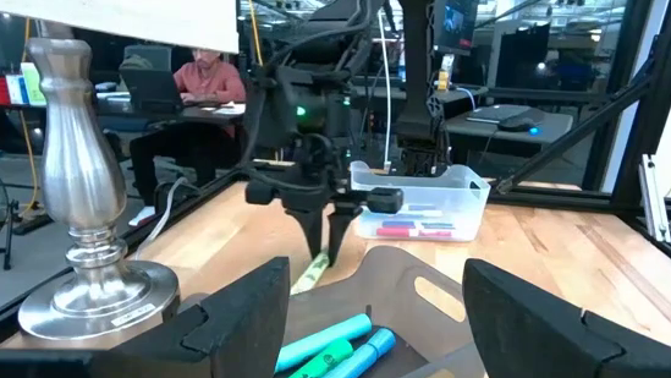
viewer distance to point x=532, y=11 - 2519 mm
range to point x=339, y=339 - 328 mm
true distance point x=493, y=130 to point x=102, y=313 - 981 mm
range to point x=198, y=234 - 540 mm
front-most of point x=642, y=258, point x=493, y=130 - Point x=642, y=258
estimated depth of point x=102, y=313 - 322 mm
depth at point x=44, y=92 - 284 mm
